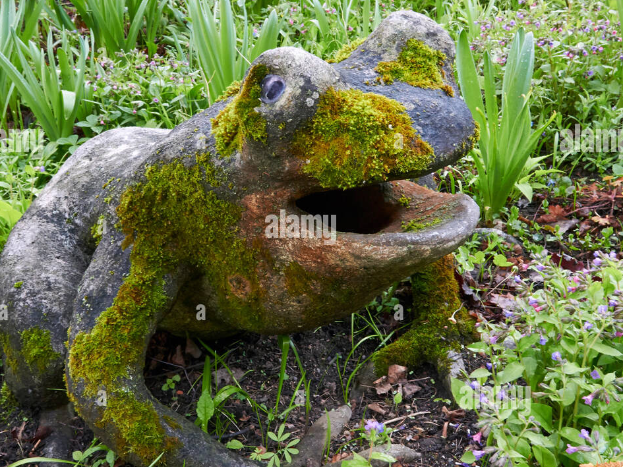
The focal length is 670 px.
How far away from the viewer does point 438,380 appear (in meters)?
2.34

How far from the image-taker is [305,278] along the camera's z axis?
72.8 inches

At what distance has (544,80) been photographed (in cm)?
360

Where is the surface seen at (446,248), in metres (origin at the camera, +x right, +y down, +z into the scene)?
(0.35, 0.04, 1.74)

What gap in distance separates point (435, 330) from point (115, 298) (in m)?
1.12

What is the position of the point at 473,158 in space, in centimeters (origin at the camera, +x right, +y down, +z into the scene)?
(74, -34, 308)

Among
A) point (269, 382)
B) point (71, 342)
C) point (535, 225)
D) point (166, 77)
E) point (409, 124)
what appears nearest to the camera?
point (409, 124)

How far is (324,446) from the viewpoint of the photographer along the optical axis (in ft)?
6.82

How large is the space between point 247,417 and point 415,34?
1370mm

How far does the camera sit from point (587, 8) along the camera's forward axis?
13.6ft

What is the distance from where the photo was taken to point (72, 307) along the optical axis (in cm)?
222

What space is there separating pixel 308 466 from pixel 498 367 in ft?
2.22

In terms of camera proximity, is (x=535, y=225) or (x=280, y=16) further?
(x=280, y=16)

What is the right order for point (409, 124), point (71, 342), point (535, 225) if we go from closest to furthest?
point (409, 124) → point (71, 342) → point (535, 225)

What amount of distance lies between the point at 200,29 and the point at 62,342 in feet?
5.44

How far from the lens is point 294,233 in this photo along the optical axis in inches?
71.1

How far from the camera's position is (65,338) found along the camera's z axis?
2183mm

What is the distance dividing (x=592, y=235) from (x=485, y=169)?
58 cm

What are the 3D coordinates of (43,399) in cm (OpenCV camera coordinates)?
(-94, 58, 232)

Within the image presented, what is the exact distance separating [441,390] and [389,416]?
217 mm

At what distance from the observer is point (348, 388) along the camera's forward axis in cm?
239

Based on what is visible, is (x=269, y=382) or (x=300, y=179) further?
(x=269, y=382)
